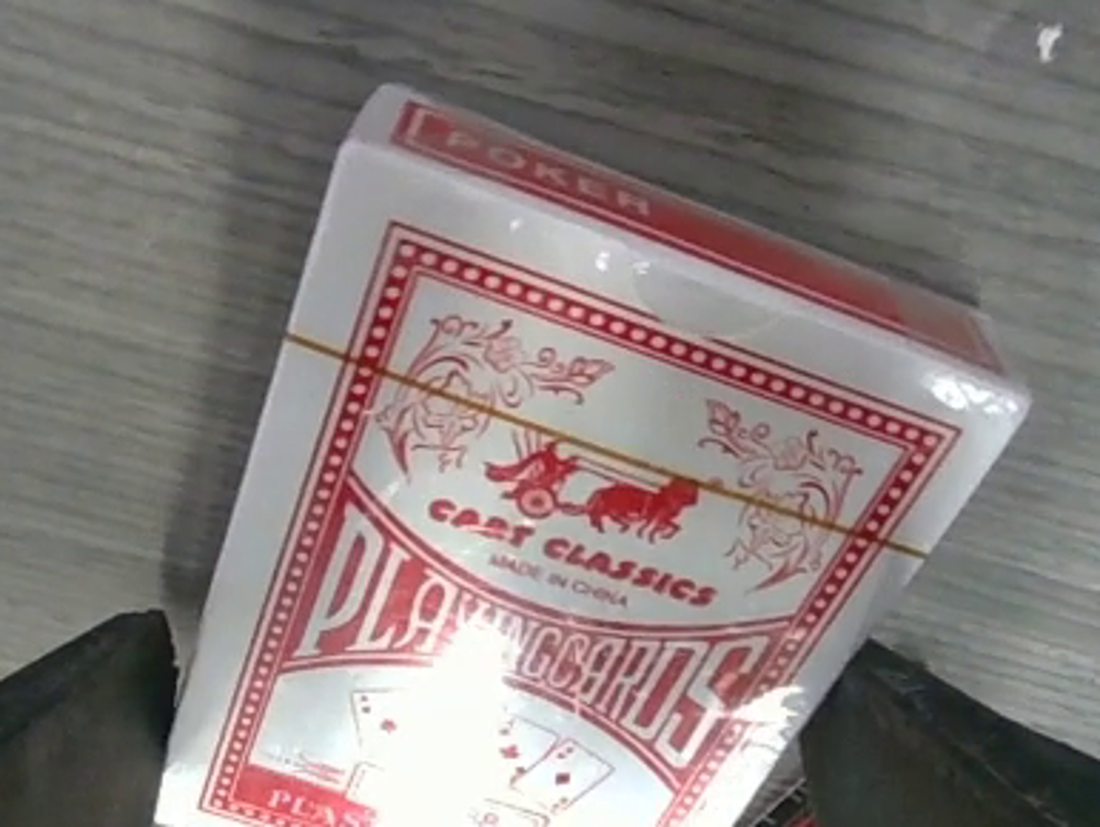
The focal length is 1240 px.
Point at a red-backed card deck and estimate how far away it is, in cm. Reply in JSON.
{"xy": [631, 432], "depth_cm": 11.4}
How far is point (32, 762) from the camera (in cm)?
10.4
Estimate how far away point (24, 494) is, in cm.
14.6
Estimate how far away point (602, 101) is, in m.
0.116
